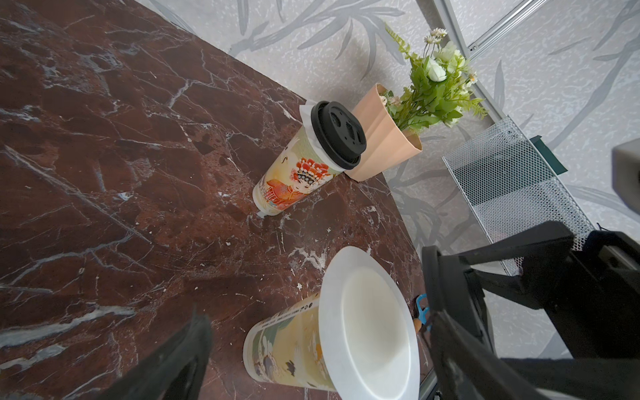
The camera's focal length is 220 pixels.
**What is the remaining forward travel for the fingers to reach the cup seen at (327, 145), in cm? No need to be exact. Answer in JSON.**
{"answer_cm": 19}

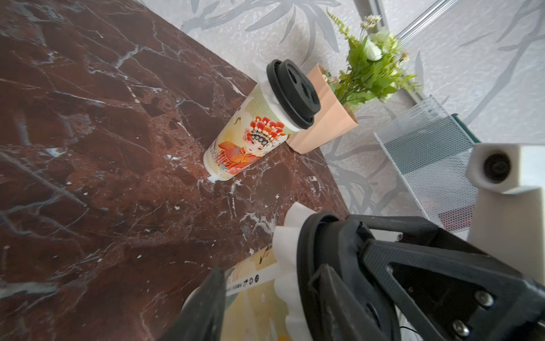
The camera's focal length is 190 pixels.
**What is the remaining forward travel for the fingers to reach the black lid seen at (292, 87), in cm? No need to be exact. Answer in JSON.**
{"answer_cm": 16}

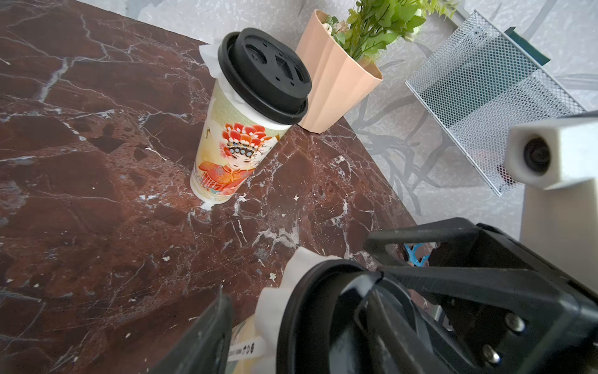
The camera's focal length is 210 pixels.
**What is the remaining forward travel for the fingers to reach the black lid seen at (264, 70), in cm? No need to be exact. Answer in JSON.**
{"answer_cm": 12}

